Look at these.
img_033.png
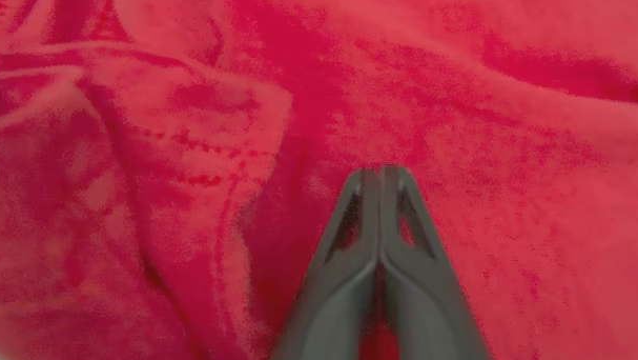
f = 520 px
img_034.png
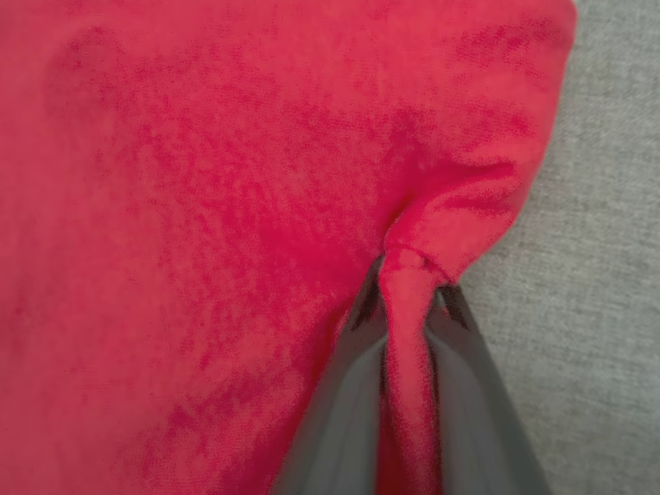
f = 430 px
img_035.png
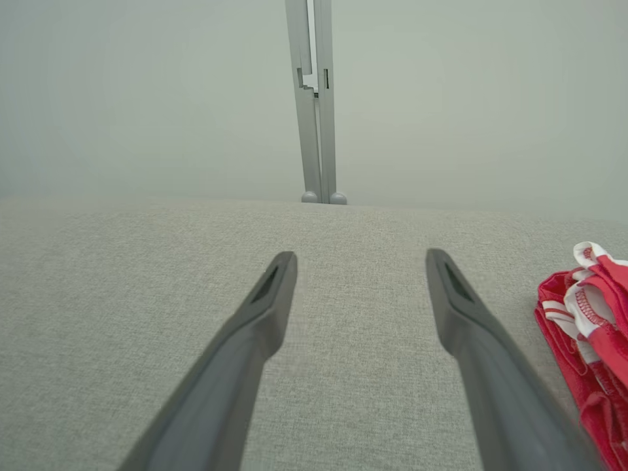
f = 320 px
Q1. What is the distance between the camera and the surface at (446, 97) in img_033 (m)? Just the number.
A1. 0.12

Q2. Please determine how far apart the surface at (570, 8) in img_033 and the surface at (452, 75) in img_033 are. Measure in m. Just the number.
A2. 0.04

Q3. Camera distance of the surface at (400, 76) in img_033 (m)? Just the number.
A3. 0.12

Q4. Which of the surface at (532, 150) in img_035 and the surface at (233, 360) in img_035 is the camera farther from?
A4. surface at (532, 150) in img_035

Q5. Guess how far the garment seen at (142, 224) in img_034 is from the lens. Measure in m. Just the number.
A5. 0.12

